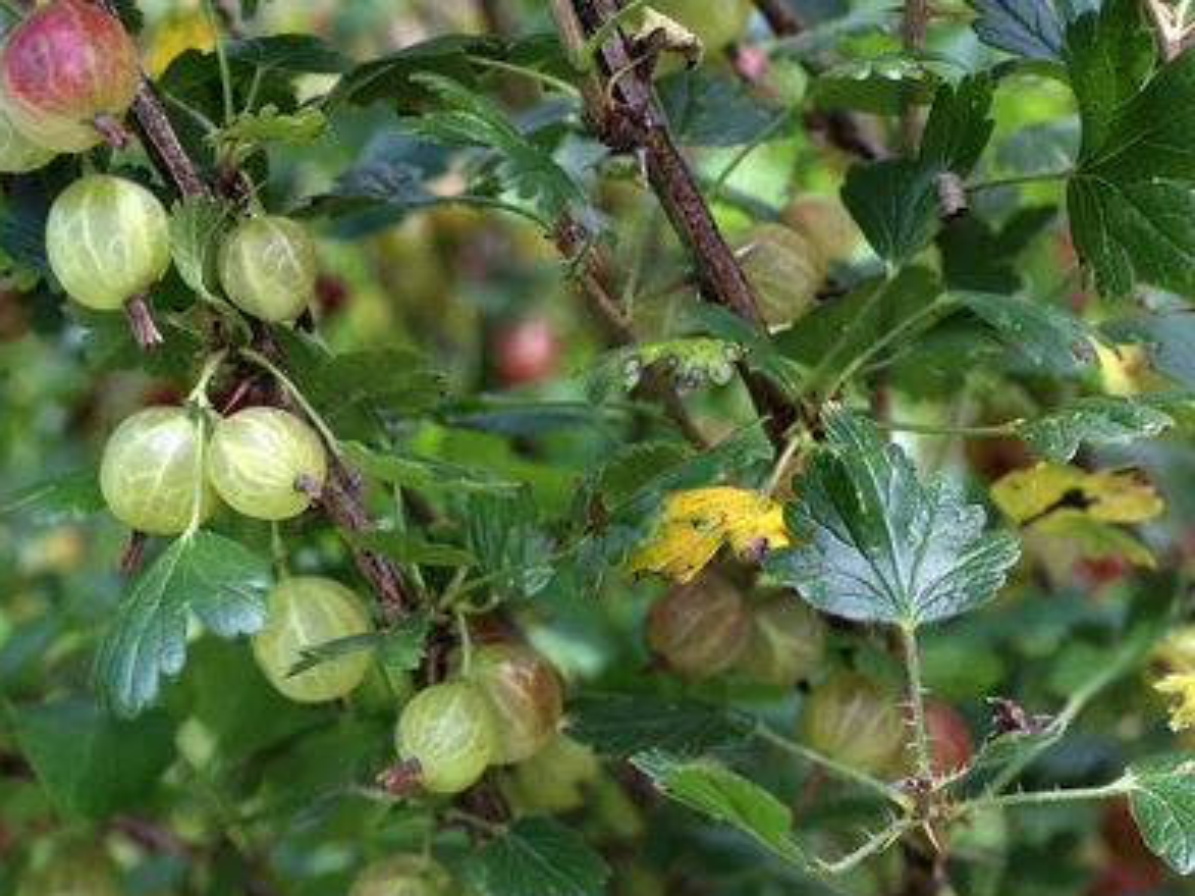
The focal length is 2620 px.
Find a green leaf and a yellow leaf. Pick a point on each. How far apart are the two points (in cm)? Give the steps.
Green leaf: at (884, 536), depth ≈ 37.2 cm
Yellow leaf: at (707, 530), depth ≈ 37.7 cm
Gap in the image plane ≈ 2.4 cm
Depth gap = 37.7 - 37.2 = 0.5 cm
Total distance = sqrt(gap in the image plane^2 + depth gap^2) = sqrt(2.4^2 + 0.5^2) = 2.5 cm
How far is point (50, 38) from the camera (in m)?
0.35
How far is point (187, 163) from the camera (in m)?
0.38
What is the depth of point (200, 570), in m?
0.37
